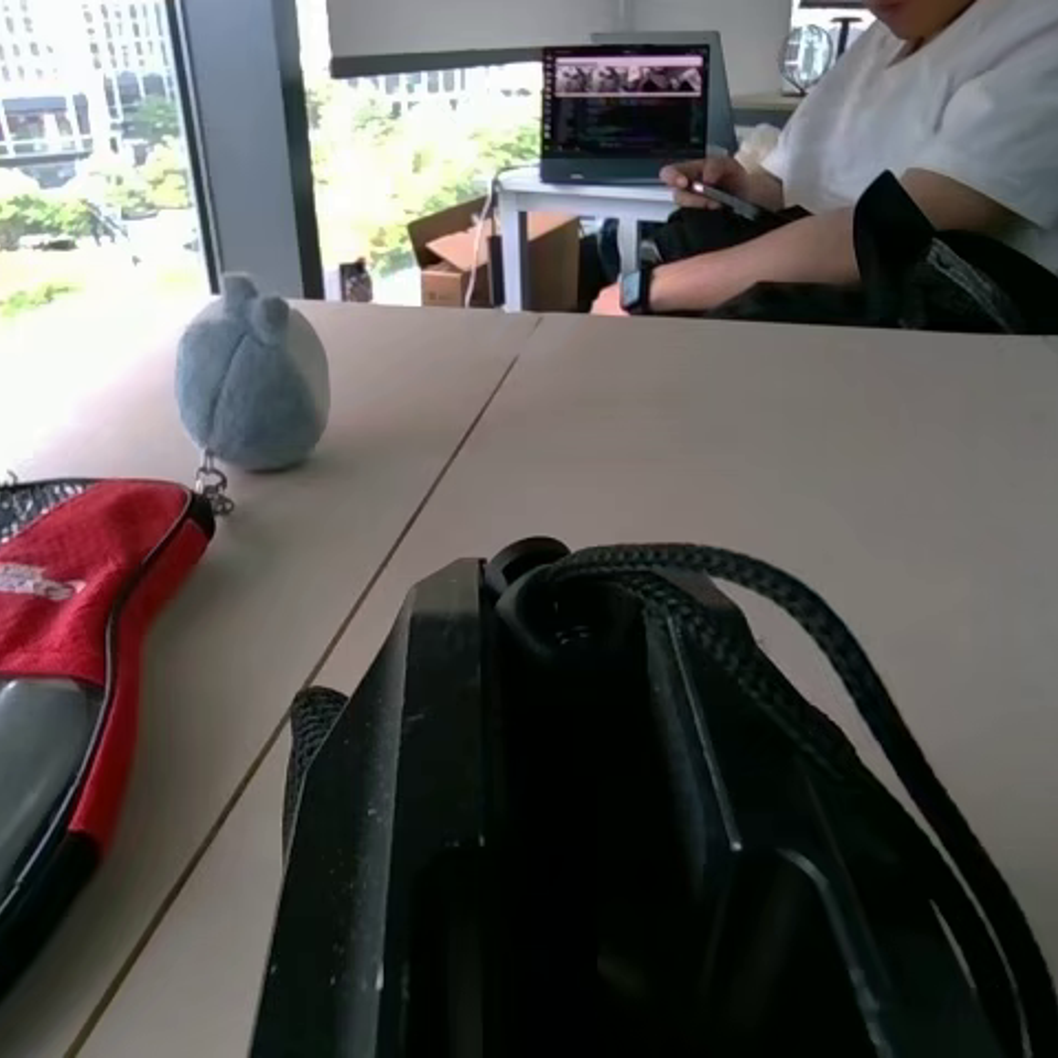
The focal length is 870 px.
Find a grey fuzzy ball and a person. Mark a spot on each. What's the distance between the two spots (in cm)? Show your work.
Grey fuzzy ball: at (252, 382), depth ≈ 35.5 cm
Person: at (964, 133), depth ≈ 77.3 cm
Offset in the image plane ≈ 61.8 cm
Depth offset = 77.3 - 35.5 = 41.8 cm
Total distance = √(offset in the image plane² + depth offset²) = √(61.8² + 41.8²) = 74.6 cm
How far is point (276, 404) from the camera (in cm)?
36.3
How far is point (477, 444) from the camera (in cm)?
40.4
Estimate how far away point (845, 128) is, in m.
0.905
